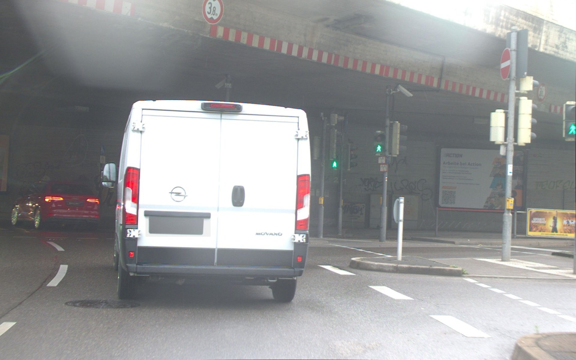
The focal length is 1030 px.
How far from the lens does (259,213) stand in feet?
34.8

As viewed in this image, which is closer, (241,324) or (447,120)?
(241,324)

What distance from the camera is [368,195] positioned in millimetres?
44831

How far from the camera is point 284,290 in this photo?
11.3 meters

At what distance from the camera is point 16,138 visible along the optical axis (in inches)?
1834

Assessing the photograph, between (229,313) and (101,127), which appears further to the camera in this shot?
(101,127)

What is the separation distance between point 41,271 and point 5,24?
27.1ft

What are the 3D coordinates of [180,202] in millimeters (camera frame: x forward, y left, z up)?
(10459, 1075, -265)

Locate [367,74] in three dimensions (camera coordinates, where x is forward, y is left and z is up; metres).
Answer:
(24.96, -1.97, 2.46)

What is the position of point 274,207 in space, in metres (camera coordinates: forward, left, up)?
(10.63, 0.12, -0.32)

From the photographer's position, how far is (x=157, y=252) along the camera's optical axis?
10408mm

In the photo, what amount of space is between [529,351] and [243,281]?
344cm

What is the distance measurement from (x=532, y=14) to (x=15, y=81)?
18134 mm

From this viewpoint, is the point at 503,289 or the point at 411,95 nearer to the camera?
the point at 503,289

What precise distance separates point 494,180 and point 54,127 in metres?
19.7

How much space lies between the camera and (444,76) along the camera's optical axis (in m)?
26.6

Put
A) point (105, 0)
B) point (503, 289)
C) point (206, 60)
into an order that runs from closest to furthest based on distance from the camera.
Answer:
point (503, 289) → point (105, 0) → point (206, 60)

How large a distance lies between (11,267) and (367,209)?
100 ft

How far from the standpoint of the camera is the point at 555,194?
44.0 meters

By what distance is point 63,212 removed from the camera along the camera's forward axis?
92.5ft

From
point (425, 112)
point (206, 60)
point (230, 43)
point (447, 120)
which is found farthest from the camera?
point (447, 120)

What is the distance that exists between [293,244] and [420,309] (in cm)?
199

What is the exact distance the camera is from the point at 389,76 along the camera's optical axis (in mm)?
25173
